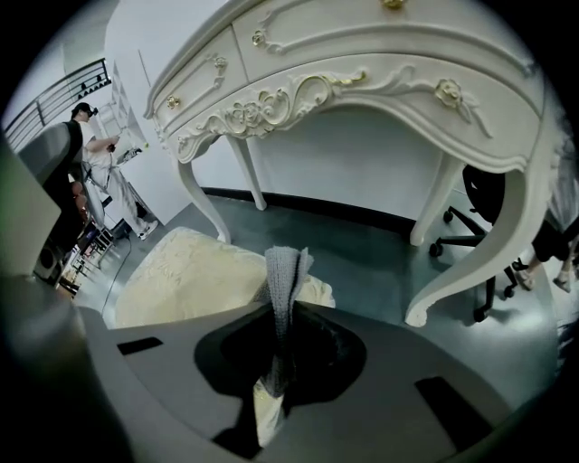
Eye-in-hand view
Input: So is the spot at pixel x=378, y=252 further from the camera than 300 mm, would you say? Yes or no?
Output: Yes
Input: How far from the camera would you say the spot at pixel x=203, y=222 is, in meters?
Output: 1.087 m
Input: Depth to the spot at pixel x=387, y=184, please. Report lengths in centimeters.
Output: 51.2 cm
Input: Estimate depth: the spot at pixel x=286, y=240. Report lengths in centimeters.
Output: 75.8 cm
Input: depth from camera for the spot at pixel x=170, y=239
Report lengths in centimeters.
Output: 22.4 cm
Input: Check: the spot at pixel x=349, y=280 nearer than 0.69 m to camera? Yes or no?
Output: Yes
